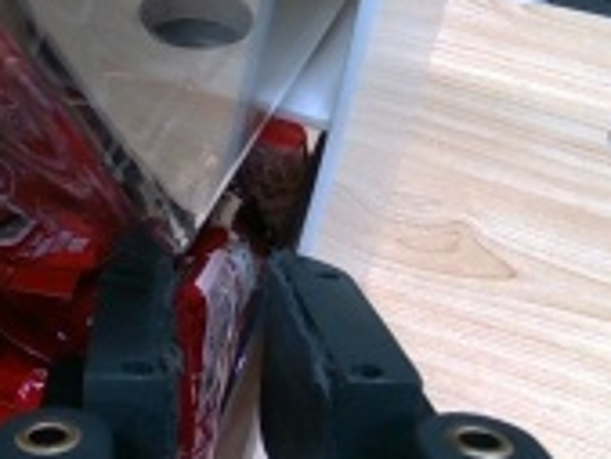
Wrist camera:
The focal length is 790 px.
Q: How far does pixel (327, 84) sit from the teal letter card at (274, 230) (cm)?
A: teal letter card not found
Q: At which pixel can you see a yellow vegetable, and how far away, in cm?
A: no yellow vegetable visible
